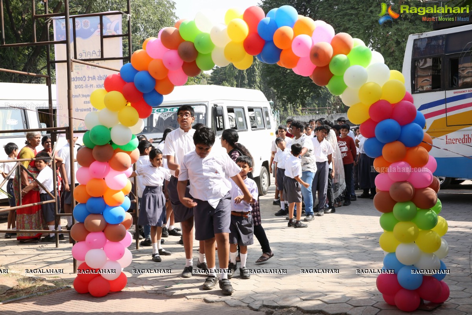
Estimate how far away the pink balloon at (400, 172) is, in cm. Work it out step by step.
Opposite edges: (387, 171), (411, 171)
Physical size: about 22.5 cm
Size in pixels = 411 - 387 = 24 px
Focal length: about 460 px
Depth = focal length * physical size / size in pixels = 460 * 22.5 / 24 = 431.2 cm
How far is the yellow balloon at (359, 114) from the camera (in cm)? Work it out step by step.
Opposite edges: (347, 114), (369, 114)
Physical size: about 22.1 cm
Size in pixels = 369 - 347 = 22 px
Depth = focal length * physical size / size in pixels = 460 * 22.1 / 22 = 462.1 cm
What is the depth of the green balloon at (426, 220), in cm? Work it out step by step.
Opposite edges: (412, 219), (437, 219)
Physical size: about 23.4 cm
Size in pixels = 437 - 412 = 25 px
Depth = focal length * physical size / size in pixels = 460 * 23.4 / 25 = 430.6 cm
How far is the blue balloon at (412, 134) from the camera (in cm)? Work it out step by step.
Opposite edges: (399, 136), (423, 135)
Physical size: about 22.6 cm
Size in pixels = sqrt((423 - 399)^2 + (136 - 135)^2) = 24 px
Depth = focal length * physical size / size in pixels = 460 * 22.6 / 24 = 433.2 cm
